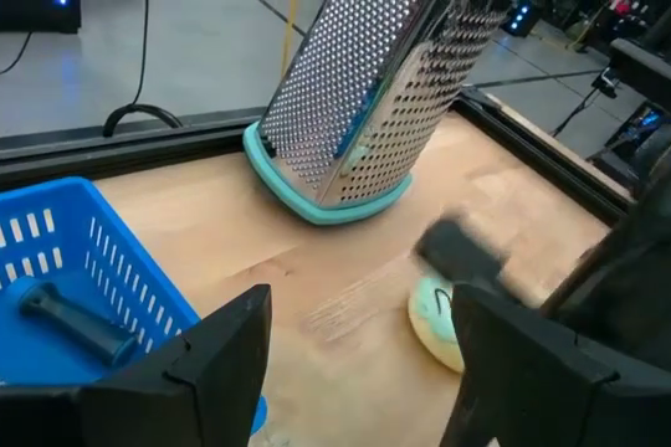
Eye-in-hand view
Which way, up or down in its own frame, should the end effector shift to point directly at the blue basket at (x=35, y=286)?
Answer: The gripper should go down.
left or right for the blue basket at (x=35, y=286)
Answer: Pretty sure it's left.
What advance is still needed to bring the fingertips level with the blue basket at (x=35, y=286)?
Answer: Roughly 8.0 centimetres.
